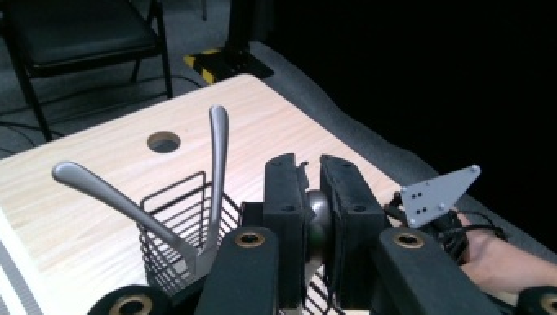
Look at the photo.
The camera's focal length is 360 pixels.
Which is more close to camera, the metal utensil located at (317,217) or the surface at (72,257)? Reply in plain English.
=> It looks like the metal utensil located at (317,217) is nearer.
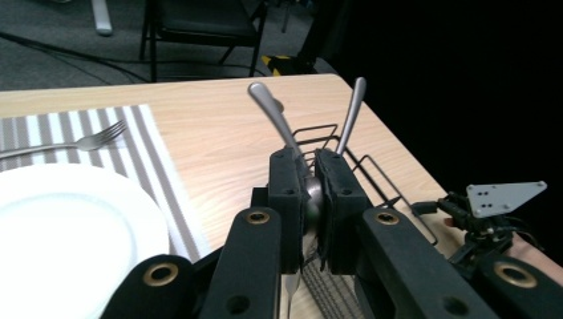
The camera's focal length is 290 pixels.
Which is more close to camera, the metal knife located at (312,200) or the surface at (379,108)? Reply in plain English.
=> It looks like the metal knife located at (312,200) is nearer.
